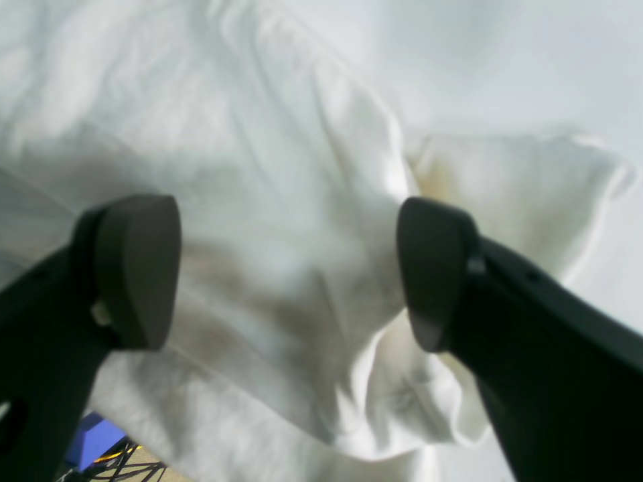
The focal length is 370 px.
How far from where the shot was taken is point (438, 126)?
0.20 metres

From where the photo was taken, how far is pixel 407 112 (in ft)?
0.65

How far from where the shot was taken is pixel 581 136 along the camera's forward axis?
20.5 cm

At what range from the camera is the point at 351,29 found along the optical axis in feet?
0.63

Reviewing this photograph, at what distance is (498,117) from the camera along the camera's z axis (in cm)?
20.1
